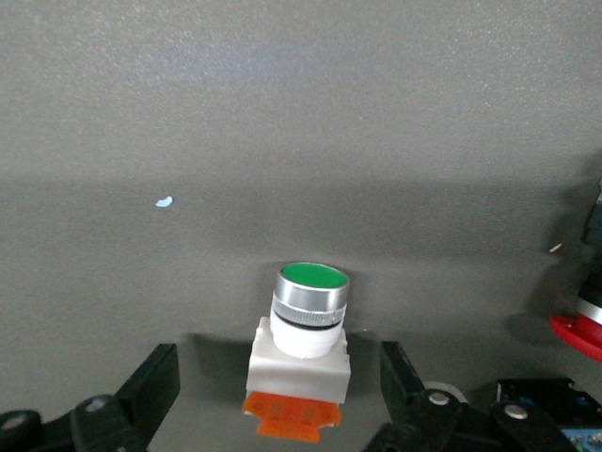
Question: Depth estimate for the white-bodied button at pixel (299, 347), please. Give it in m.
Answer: That's 0.129 meters.

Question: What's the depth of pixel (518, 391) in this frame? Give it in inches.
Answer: It's about 6.1 inches away.

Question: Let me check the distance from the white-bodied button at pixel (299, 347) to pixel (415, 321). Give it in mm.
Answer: Just about 56 millimeters.

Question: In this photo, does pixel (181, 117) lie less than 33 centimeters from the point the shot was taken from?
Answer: Yes

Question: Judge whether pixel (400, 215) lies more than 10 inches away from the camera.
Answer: No

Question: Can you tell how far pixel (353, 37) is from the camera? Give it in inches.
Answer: Maybe 4.9 inches.

